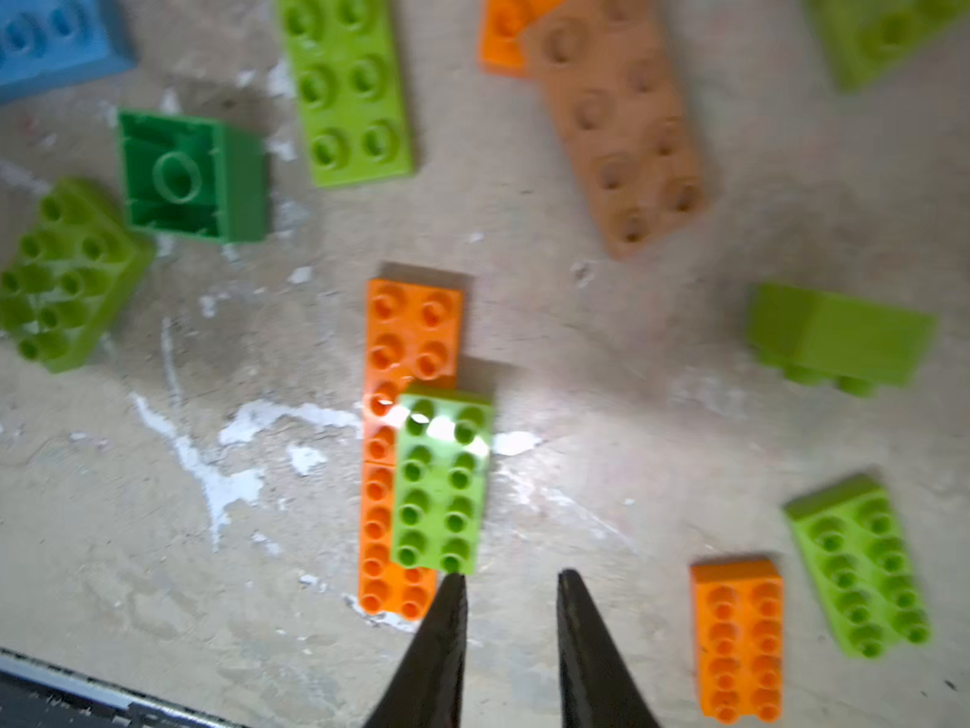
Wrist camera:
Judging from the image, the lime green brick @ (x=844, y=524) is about 64 millimeters long.
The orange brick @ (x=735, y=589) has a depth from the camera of 156 millimeters.
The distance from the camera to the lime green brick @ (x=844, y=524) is 145 millimeters.
